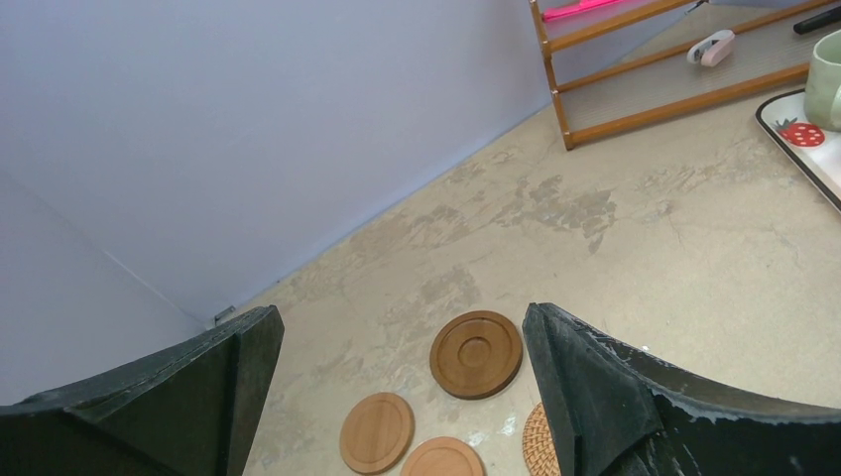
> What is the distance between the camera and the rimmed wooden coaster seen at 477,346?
49.6 cm.
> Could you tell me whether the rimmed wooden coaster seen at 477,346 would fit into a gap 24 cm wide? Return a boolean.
True
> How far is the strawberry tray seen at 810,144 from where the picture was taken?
50.3 cm.
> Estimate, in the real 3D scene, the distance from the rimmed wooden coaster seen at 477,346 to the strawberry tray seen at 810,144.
46.5 cm.
